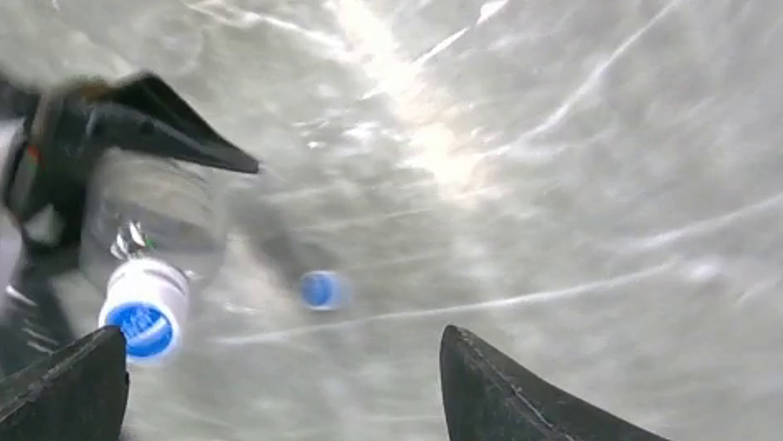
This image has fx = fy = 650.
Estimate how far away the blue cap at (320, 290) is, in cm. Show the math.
True size: about 3.2 cm
Opposite edges: (301, 290), (344, 290)
Size in the image = 344 - 301 = 43 px
Depth = focal length * true size / size in the image = 650 * 3.2 / 43 = 48.4 cm
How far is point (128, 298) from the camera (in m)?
0.256
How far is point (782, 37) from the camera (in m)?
0.422
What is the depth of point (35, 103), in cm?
28.5
